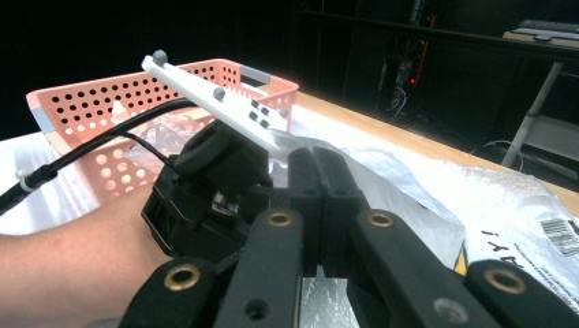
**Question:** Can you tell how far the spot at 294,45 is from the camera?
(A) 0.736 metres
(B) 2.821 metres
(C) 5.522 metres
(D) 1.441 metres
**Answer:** (D) 1.441 metres

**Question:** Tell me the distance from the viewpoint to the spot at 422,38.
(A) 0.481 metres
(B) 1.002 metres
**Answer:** (B) 1.002 metres

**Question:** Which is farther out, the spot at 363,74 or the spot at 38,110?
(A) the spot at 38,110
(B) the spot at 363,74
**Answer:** (B) the spot at 363,74

